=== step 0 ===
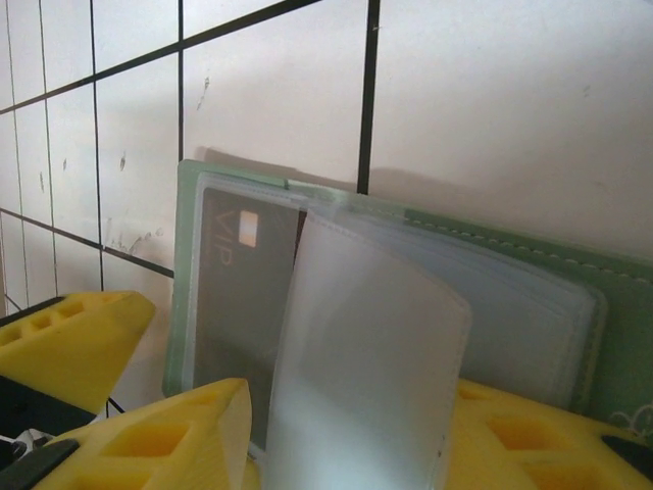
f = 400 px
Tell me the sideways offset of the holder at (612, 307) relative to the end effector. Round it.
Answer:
2 inches right, roughly.
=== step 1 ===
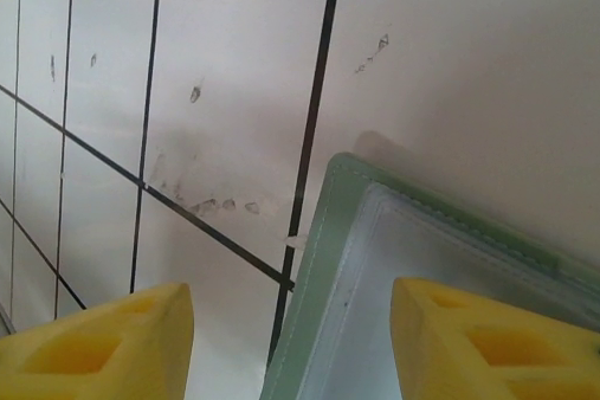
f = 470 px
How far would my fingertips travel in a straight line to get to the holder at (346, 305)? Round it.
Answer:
About 2 inches straight-line.
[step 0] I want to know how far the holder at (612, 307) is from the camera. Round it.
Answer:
It's about 3 inches away.
